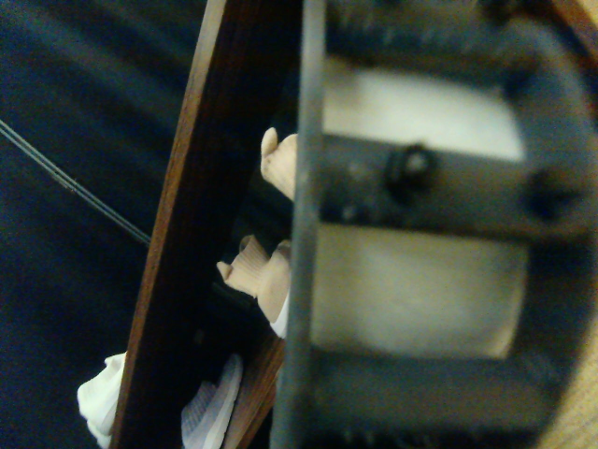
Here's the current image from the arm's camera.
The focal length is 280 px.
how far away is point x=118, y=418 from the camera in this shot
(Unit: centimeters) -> 27.1 centimeters or so.
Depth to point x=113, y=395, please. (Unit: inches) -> I'd estimate 11.7 inches.
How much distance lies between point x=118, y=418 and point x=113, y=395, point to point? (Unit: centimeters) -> Roughly 3.2 centimeters in a straight line.
